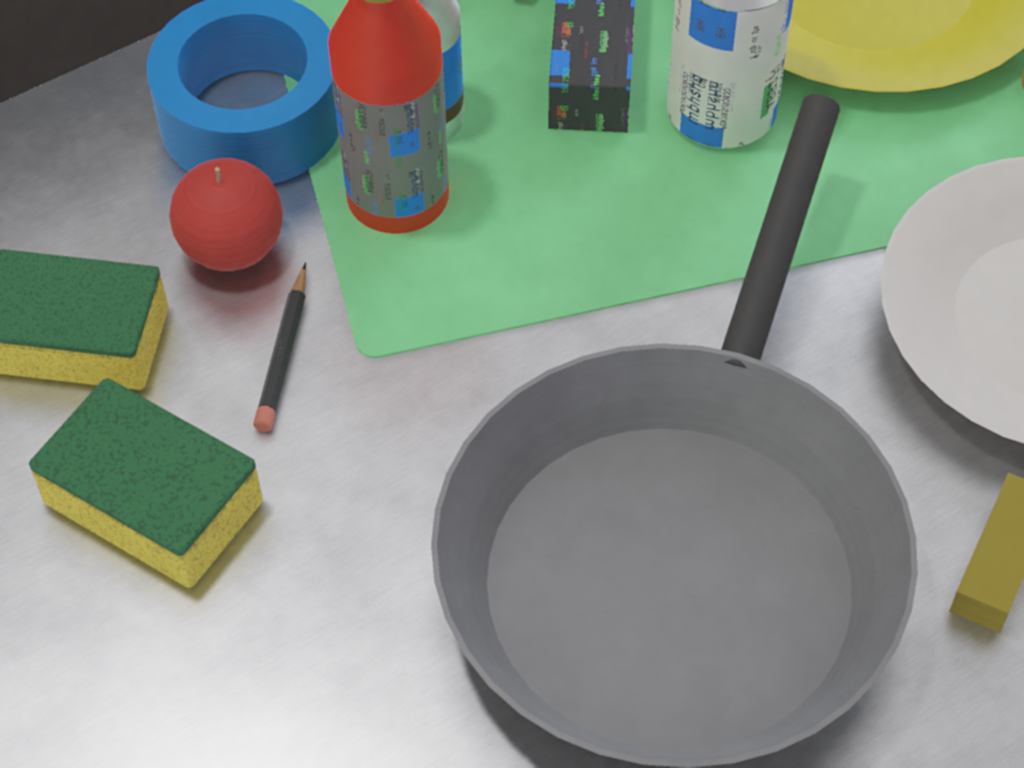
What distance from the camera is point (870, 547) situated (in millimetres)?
1020

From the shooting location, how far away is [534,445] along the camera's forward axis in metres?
1.06

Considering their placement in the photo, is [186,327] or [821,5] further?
[821,5]

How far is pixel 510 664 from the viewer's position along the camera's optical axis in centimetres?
100.1

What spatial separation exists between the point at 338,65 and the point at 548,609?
12.05 inches

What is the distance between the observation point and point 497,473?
104.6 centimetres

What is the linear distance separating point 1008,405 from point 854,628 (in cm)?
16.3

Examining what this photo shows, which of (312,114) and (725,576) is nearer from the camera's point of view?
(725,576)

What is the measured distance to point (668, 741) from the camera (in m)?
0.98

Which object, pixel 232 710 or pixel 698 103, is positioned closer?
pixel 232 710

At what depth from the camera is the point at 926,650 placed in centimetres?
101.0

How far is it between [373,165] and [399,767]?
1.104 ft

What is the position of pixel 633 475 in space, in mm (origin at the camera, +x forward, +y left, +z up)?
(1065, -64, -48)

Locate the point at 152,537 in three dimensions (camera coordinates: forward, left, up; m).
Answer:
(1.006, 0.180, -0.077)

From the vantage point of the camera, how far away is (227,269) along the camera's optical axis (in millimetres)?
1130

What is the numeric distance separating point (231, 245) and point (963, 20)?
18.84 inches

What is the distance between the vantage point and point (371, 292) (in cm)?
113.7
